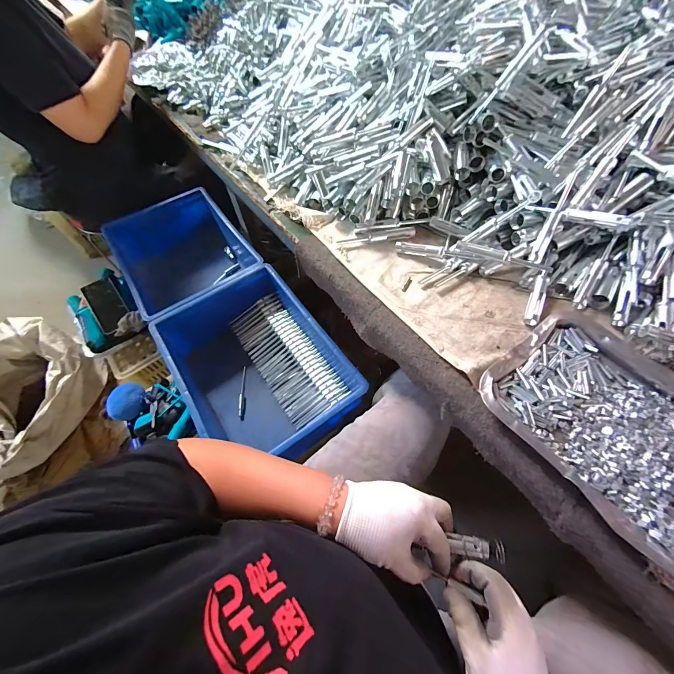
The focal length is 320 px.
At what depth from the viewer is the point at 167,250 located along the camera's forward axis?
2.999 feet

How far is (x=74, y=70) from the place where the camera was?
30.81 inches

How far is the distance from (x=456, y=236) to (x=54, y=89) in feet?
3.13

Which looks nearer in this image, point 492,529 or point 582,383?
point 582,383

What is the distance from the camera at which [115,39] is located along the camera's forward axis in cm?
77.7

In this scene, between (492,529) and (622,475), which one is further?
(492,529)

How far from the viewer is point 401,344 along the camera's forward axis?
43.4cm

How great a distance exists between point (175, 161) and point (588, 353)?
5.021ft

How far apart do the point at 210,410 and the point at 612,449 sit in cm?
67.0

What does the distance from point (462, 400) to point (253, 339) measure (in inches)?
20.50

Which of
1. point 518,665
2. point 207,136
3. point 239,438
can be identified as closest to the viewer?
point 518,665

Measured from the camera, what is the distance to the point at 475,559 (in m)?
0.33

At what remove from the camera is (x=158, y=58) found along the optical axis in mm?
966

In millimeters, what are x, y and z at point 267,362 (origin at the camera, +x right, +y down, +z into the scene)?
(-158, 58, 735)

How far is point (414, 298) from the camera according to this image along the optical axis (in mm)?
470

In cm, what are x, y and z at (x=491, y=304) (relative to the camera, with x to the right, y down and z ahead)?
(22.2, -4.7, 46.2)

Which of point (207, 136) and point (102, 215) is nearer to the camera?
point (207, 136)

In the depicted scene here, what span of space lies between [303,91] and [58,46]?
615mm

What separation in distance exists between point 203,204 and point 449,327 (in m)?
0.83

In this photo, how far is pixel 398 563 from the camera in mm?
315

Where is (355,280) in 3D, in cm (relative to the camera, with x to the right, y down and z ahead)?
(2.8, -8.6, 49.4)

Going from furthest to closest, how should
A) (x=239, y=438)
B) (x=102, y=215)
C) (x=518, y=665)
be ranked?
(x=102, y=215) → (x=239, y=438) → (x=518, y=665)

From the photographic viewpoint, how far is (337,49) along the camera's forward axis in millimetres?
619
